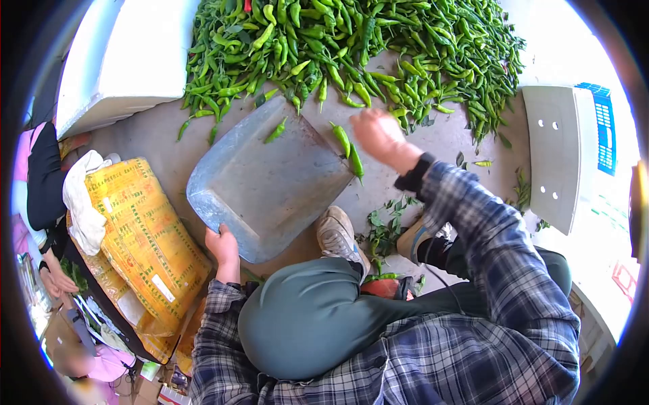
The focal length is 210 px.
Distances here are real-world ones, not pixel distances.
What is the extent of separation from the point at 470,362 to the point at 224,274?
42.0 cm

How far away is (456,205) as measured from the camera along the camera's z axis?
26.7 centimetres

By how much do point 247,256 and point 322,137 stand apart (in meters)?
0.332

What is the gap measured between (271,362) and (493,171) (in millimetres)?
752

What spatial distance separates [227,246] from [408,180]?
14.80 inches

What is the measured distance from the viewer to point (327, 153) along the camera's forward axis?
1.593 ft

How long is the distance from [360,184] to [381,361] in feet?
1.408

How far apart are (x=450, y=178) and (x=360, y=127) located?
0.187m

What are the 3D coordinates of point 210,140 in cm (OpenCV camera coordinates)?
(-30.8, -18.6, 45.7)

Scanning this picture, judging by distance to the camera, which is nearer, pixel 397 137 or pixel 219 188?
pixel 397 137

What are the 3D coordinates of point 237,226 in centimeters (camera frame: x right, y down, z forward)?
(-23.8, 3.9, 50.8)

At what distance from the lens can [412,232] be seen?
21.84 inches

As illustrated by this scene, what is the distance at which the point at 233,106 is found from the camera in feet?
1.386

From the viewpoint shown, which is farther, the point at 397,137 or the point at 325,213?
the point at 325,213

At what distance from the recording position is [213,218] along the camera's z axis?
441 millimetres

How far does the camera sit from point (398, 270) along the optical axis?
2.082 ft

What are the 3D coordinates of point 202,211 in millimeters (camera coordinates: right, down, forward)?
(-291, -1, 414)

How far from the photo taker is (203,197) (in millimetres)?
454

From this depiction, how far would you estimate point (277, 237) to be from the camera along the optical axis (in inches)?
20.20

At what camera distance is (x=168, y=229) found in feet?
1.539
